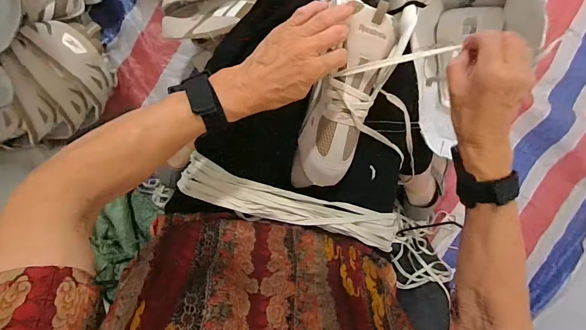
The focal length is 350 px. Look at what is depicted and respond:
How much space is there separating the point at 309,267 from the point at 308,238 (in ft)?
0.158

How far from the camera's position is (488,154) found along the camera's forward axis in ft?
1.122

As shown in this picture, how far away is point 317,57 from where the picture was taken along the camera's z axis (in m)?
0.348

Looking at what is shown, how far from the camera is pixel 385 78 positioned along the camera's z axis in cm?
42.4

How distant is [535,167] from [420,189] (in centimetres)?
34.7

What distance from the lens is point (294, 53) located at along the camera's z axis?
13.53 inches

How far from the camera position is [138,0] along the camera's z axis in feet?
2.340

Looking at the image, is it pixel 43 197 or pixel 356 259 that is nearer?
pixel 43 197

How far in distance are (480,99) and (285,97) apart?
0.186m

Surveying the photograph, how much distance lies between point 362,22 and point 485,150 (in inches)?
7.37

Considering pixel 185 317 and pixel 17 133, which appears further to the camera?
pixel 17 133

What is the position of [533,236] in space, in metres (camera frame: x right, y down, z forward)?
(0.575, 0.172, 0.819)

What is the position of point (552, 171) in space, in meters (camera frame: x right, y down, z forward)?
(0.617, 0.017, 0.825)

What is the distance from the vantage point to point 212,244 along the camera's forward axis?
1.202 ft

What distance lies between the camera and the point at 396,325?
0.311m

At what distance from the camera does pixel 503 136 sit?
0.341 metres

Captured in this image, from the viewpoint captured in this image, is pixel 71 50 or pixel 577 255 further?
pixel 577 255

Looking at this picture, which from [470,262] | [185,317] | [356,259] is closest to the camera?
[185,317]

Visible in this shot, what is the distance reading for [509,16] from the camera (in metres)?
0.463

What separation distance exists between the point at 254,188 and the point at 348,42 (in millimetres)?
208

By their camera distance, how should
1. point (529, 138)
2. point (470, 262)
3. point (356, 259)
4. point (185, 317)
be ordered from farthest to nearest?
point (529, 138), point (356, 259), point (470, 262), point (185, 317)

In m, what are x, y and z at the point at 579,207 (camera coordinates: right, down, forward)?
(0.672, 0.100, 0.811)

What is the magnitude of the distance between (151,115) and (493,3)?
482 mm
